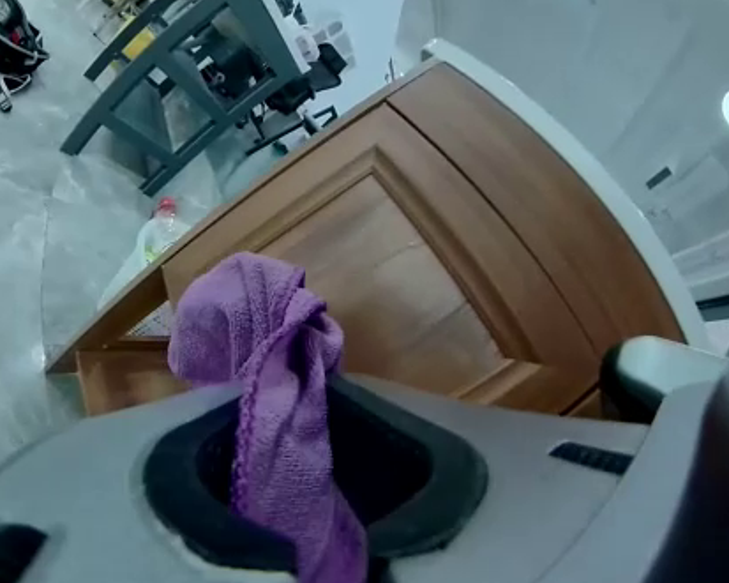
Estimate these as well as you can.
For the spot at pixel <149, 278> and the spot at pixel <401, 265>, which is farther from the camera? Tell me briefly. That's the spot at pixel <149, 278>.
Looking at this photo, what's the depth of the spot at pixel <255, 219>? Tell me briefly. Maybe 21.3 cm.
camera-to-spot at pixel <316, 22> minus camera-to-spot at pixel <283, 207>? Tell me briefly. Approximately 206.1 cm.
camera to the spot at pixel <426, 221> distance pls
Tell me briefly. That's 19.1 cm.
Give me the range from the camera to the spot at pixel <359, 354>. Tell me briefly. Maybe 19.4 cm.
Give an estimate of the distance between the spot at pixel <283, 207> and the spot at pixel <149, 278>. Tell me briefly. It's about 18.0 cm.
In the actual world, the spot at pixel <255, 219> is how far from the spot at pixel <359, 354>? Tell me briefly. About 14.2 cm.
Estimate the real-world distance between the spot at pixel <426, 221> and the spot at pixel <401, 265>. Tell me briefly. I'd say 3.7 cm.
